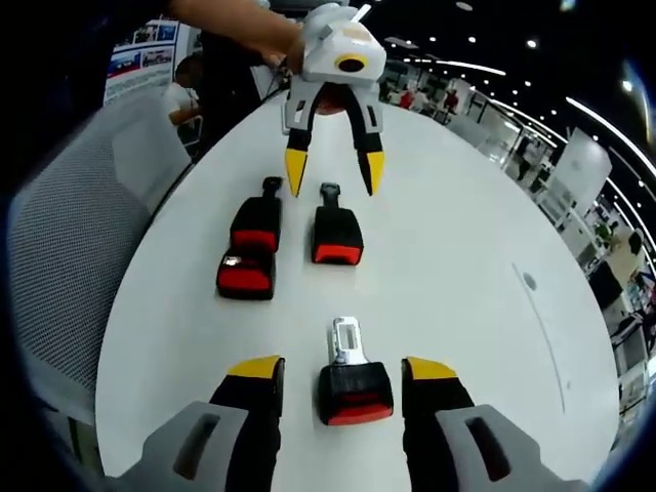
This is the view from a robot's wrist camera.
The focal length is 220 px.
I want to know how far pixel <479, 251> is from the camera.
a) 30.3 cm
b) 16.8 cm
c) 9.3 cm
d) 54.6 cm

a

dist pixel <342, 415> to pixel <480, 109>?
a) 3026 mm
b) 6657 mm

b

